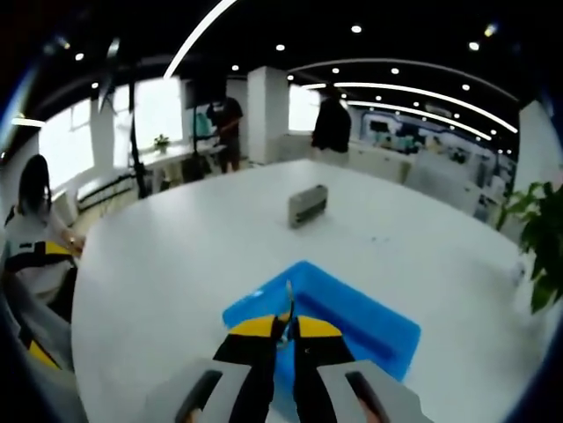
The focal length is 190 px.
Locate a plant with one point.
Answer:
(538, 237)

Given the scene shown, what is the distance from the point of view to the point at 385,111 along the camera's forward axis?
4.172m

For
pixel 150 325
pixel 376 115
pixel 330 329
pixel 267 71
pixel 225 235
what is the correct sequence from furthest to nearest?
pixel 376 115 > pixel 267 71 > pixel 225 235 > pixel 150 325 > pixel 330 329

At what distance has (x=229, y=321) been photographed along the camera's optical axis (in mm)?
154

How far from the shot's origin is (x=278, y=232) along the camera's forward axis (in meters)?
0.385

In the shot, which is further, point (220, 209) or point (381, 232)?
point (220, 209)

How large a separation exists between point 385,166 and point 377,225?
7.187ft

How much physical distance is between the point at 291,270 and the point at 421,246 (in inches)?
12.99

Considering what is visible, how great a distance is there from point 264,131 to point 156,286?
4.026 meters

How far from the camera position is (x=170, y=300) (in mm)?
218

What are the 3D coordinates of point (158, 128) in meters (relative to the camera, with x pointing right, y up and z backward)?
(-2.747, 2.102, -3.009)

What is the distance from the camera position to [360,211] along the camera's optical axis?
0.481 meters

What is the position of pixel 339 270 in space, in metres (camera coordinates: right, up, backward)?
(0.091, -0.076, -0.287)

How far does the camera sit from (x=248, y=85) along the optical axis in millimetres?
3346

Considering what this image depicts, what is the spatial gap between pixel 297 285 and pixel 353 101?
6.166m

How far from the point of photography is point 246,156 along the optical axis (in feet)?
14.327

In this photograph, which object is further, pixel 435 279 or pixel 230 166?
pixel 230 166

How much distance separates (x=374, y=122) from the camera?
13.773 feet
